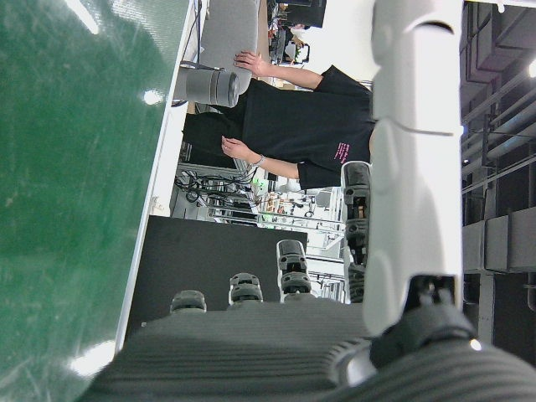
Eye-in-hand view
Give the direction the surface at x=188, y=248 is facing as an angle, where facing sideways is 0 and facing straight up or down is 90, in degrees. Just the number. 8
